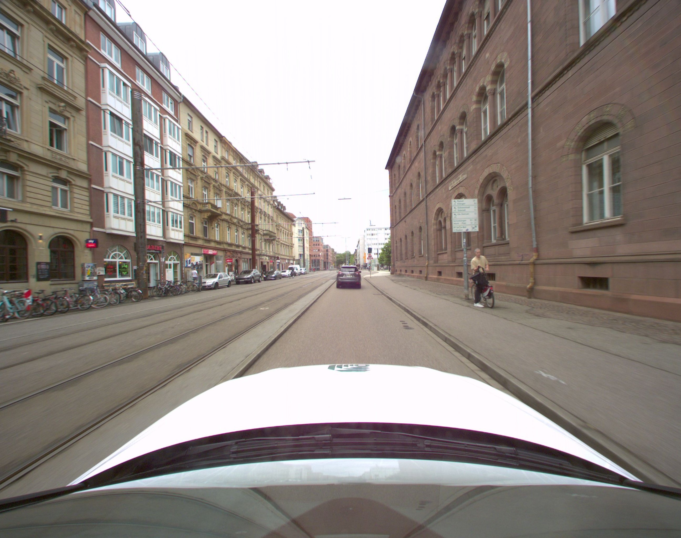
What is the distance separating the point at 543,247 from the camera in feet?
29.6

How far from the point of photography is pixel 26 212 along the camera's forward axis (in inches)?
514

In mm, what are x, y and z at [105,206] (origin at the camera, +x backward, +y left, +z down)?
(-17129, 16120, -4042)

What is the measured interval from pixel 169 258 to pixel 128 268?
4.29m

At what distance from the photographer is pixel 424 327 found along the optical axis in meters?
6.19

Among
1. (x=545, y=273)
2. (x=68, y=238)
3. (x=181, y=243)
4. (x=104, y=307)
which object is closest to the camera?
(x=545, y=273)

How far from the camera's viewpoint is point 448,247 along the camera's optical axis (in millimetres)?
17692

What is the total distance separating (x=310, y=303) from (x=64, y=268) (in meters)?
16.5

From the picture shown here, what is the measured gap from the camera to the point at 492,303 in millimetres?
7672

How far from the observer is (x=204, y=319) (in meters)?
7.05

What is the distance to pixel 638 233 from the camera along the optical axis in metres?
6.08

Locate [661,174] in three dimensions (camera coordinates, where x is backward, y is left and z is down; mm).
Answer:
(-5607, -6950, -2023)

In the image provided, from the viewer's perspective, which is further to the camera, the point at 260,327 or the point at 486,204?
the point at 486,204

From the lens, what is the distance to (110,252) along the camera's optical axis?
19.0m

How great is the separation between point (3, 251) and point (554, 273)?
2377cm

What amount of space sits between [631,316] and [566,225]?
341 cm

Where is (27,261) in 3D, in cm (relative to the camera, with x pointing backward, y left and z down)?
(-1328, 1656, -29)

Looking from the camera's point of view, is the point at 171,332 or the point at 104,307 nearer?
the point at 171,332

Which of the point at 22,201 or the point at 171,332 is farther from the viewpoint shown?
the point at 22,201

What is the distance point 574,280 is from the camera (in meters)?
7.73

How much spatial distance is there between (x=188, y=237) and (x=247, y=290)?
15134mm

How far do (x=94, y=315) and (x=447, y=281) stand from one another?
17927 mm

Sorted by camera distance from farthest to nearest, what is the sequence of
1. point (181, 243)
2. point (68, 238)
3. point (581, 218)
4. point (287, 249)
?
point (287, 249) → point (181, 243) → point (68, 238) → point (581, 218)
